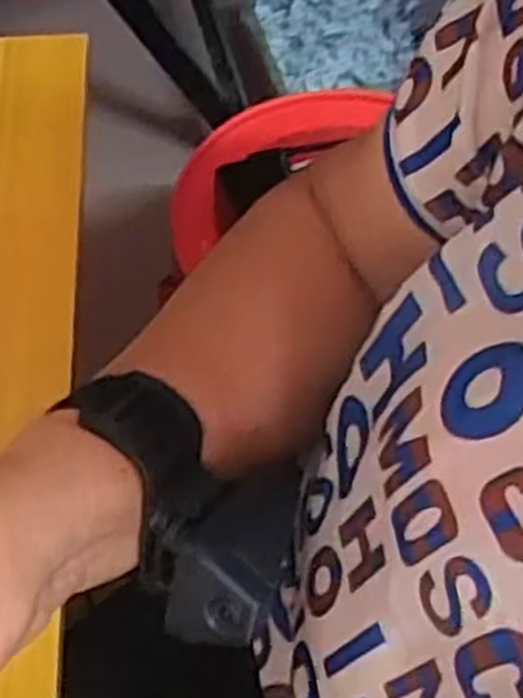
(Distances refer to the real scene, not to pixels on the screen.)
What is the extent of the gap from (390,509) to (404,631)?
0.034m

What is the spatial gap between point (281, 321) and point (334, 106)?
1.455 ft

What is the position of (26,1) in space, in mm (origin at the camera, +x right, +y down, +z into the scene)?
(-255, -378, 986)

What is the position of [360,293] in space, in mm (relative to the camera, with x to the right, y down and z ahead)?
(37, -22, 372)

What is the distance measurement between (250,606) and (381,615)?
38mm

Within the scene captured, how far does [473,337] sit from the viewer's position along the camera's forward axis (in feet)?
0.861

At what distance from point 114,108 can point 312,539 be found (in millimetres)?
902

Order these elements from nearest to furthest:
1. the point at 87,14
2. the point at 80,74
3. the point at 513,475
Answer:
1. the point at 513,475
2. the point at 80,74
3. the point at 87,14

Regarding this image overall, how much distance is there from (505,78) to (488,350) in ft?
0.265

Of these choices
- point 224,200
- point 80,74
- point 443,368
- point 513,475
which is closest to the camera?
point 513,475

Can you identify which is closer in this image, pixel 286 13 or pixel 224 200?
pixel 224 200

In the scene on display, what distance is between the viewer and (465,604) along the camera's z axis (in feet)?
0.822

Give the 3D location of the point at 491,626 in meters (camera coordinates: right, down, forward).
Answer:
(0.055, 0.068, 0.245)

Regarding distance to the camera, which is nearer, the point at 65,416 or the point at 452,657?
the point at 452,657

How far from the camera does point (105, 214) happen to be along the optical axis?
108.4 cm

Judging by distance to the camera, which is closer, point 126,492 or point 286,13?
point 126,492

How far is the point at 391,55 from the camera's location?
3.577 ft

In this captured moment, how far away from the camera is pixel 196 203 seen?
694 mm

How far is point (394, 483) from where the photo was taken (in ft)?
0.902

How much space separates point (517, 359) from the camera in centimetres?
24.6

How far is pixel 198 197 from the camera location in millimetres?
695

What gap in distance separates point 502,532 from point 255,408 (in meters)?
0.123

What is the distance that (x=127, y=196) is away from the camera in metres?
1.114
